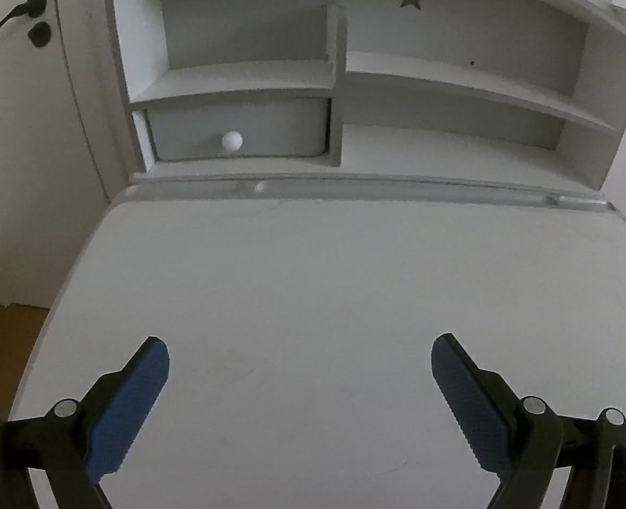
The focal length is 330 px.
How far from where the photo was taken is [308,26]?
0.390 metres

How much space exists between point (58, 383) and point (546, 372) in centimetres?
38.8

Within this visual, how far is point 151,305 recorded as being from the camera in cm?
24.7

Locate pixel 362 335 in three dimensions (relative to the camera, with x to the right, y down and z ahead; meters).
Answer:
(0.037, 0.060, 0.237)

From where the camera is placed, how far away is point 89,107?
1.521 feet

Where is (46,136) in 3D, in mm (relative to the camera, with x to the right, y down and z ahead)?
(-549, -243, 486)

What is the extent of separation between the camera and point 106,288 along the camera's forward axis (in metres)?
0.255

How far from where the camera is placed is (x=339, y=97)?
337 mm

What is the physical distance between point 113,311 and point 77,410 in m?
0.209

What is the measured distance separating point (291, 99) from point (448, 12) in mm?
296

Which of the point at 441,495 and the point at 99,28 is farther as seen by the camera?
the point at 99,28

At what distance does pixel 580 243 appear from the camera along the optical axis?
32.0cm

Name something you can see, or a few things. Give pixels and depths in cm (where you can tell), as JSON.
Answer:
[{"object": "black handle", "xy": [35, 5]}, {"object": "small drawer", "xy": [236, 134], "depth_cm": 37.4}]

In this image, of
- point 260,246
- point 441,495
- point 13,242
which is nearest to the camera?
point 441,495

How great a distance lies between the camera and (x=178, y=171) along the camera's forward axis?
389 millimetres

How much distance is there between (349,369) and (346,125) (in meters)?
0.403

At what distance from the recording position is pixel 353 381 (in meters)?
0.211

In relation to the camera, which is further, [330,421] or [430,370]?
[430,370]
